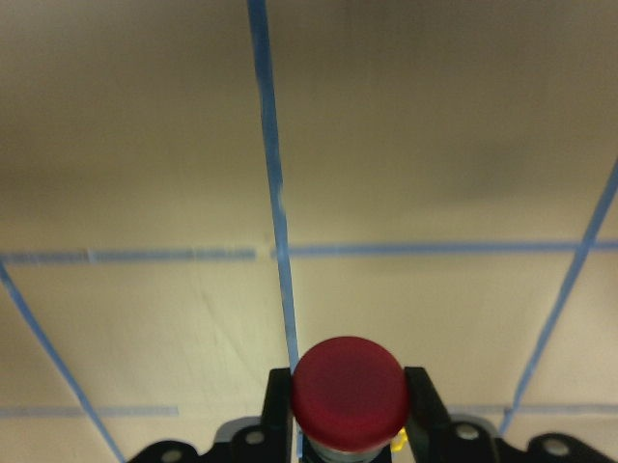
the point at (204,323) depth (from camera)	39 cm
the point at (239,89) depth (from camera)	26 cm
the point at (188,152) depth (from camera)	29 cm
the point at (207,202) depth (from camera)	31 cm
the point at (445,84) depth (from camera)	26 cm
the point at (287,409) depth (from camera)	13 cm
